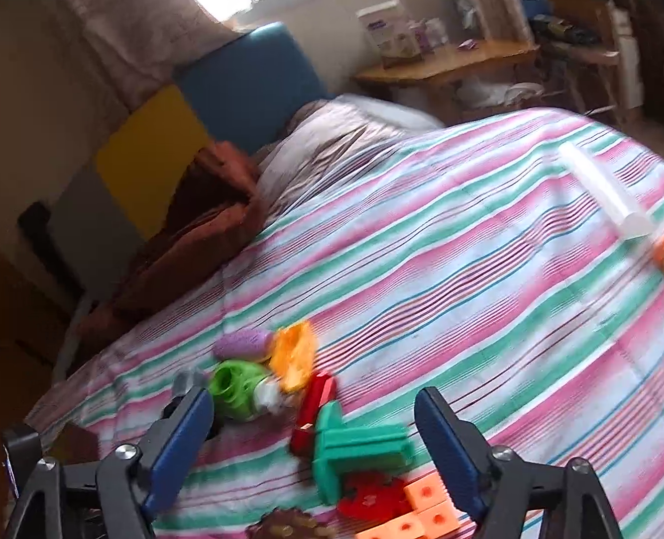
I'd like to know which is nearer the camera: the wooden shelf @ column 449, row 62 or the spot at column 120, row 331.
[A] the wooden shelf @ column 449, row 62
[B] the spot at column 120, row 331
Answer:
[B] the spot at column 120, row 331
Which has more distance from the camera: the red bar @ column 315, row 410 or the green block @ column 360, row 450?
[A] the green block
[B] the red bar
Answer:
[B] the red bar
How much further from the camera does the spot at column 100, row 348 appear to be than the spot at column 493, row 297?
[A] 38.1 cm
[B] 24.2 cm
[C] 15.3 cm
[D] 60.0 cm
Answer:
[B] 24.2 cm
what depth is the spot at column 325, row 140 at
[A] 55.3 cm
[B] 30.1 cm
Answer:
[A] 55.3 cm
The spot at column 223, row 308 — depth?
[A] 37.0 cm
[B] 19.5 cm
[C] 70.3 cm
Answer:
[A] 37.0 cm
